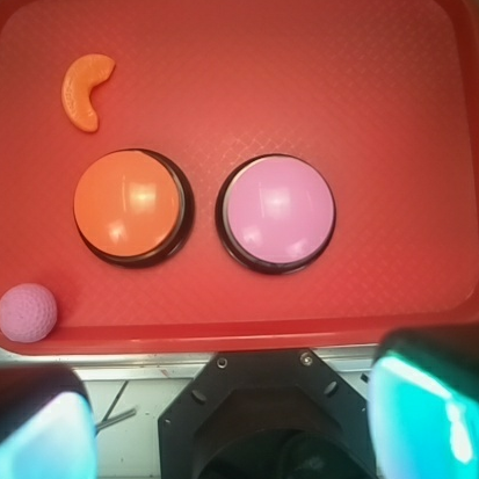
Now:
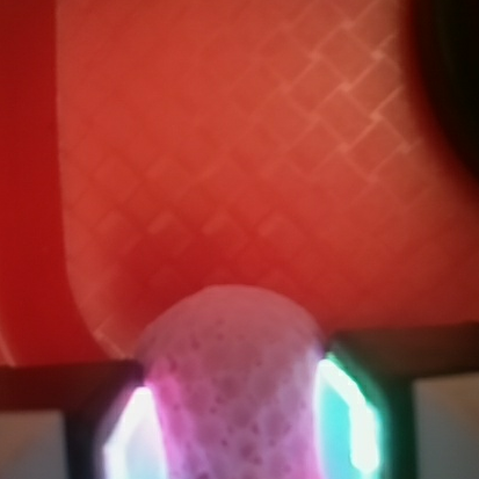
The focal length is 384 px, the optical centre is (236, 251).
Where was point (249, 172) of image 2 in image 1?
[43, 255]
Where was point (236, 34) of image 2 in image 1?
[40, 220]
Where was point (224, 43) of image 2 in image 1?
[37, 222]
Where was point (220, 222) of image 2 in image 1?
[36, 269]
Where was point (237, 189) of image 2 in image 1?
[40, 260]
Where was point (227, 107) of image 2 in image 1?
[38, 239]
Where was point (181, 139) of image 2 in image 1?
[26, 247]
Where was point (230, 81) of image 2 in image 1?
[39, 232]
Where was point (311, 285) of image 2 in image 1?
[60, 286]
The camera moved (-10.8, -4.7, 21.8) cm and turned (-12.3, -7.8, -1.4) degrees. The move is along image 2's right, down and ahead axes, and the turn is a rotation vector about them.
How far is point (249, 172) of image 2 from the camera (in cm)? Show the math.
Same point in image 1: (43, 255)
Lens distortion: small
With the camera's turn undone = (43, 255) rotated by (12.3, 7.8, 1.4) degrees = (102, 170)
Shift in x = 102 - 249 = -147 px
Pixels from centre = 102 - 236 = -134 px
Depth = (focal length * move right - pixels from centre * move ahead) / shift = (384 * (-10.8) - (-134) * 21.8) / (-147) = (-4147.2 - (-2921.2)) / (-147) = -1226 / (-147) = 8.3 cm
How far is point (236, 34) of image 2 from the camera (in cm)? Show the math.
Same point in image 1: (40, 220)
Lens distortion: too large to triangulate
Depth: about 7.4 cm
